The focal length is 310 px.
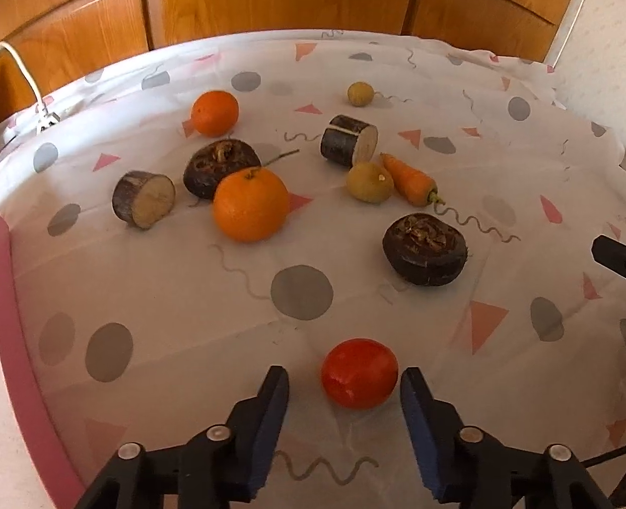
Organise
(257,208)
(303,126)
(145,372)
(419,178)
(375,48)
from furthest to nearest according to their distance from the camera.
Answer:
1. (375,48)
2. (303,126)
3. (419,178)
4. (257,208)
5. (145,372)

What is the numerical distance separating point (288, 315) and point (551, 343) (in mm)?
151

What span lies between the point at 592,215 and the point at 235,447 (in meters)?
0.357

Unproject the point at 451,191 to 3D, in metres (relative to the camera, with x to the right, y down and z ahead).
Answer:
(0.100, -0.049, 0.208)

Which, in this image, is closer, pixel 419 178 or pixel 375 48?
pixel 419 178

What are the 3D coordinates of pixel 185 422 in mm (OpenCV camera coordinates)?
(-56, 67, 108)

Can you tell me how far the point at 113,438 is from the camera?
0.098 metres

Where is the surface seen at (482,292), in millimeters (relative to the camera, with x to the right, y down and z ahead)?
(95, 19, 155)

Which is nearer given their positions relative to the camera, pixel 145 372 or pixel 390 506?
pixel 390 506

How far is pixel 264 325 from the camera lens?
0.451ft

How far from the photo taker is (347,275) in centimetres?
15.7

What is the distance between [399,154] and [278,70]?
0.172 meters

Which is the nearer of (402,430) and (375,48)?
(402,430)

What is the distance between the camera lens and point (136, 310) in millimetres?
137

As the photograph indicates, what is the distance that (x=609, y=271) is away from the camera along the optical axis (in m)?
0.176

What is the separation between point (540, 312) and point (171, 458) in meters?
0.197

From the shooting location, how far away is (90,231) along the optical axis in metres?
0.166

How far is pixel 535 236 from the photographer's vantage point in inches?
7.45

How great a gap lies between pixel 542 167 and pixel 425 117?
138mm

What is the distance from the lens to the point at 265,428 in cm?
8.0

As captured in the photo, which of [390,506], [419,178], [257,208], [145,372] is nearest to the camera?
[390,506]

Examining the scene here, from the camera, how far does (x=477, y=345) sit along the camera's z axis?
0.440 feet

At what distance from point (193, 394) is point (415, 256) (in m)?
0.121
